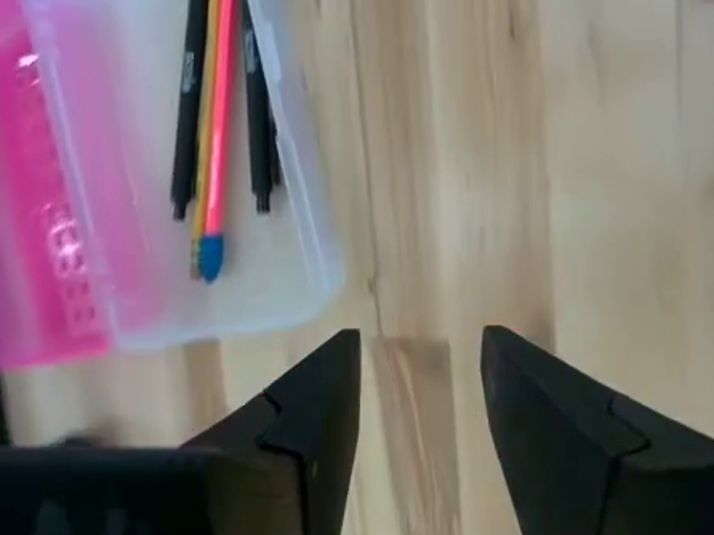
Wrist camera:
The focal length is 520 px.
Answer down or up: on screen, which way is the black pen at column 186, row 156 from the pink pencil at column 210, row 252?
up
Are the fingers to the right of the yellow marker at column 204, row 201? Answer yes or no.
yes
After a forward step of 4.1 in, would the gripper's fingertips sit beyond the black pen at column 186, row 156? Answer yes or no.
no
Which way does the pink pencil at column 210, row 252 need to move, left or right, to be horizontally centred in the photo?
right
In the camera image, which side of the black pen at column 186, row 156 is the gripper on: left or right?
right
